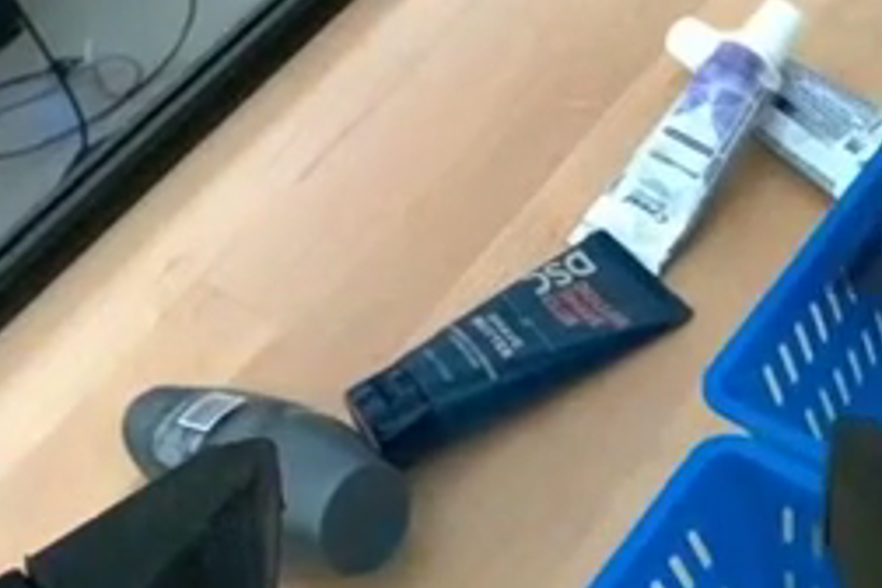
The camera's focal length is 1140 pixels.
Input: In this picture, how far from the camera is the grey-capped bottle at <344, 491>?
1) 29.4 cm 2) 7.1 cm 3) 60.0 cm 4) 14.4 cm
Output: 1) 29.4 cm
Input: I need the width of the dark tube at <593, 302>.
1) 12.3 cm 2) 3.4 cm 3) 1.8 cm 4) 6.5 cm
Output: 2) 3.4 cm
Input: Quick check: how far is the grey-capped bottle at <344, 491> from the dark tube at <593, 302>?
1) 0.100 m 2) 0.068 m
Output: 1) 0.100 m
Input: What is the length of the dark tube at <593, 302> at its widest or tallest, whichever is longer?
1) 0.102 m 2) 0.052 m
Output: 1) 0.102 m
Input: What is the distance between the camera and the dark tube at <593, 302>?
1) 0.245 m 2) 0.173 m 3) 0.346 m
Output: 3) 0.346 m
